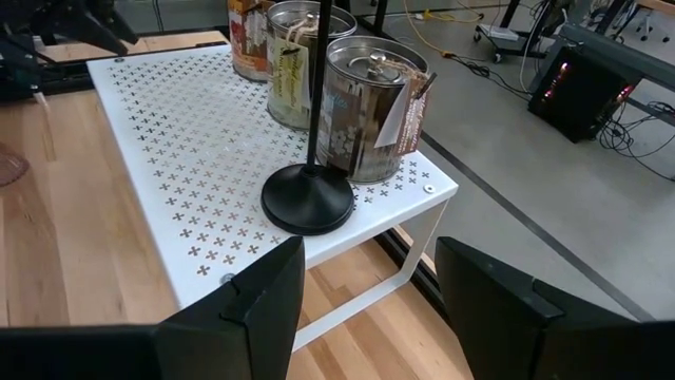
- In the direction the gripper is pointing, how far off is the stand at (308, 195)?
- roughly 12.3 cm
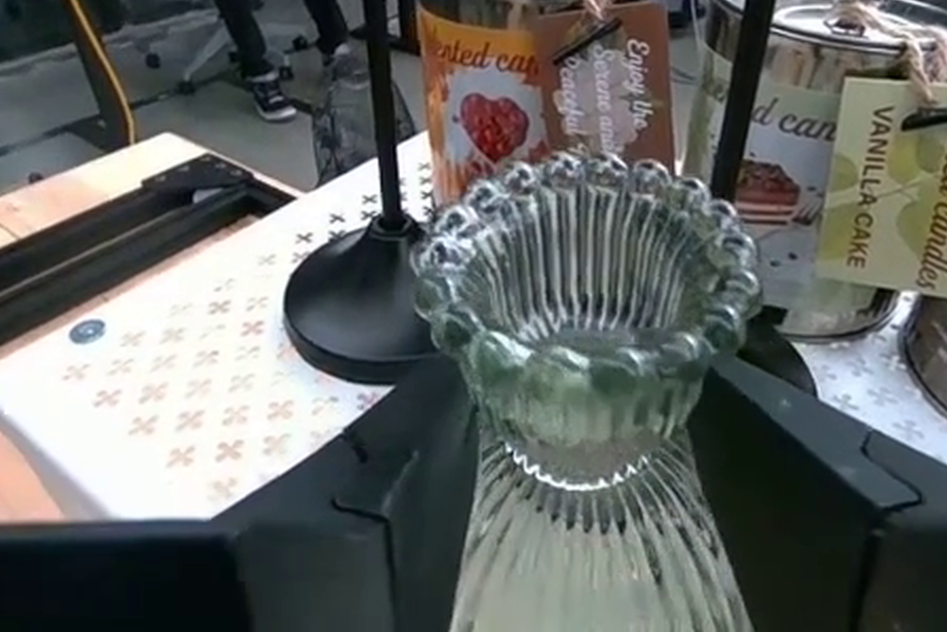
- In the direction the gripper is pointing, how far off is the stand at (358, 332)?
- roughly 7.3 cm
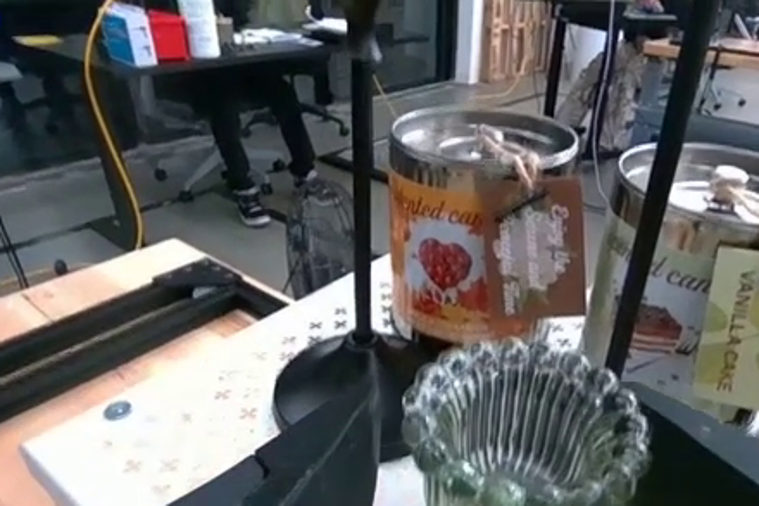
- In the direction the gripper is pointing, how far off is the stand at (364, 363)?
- roughly 8.9 cm
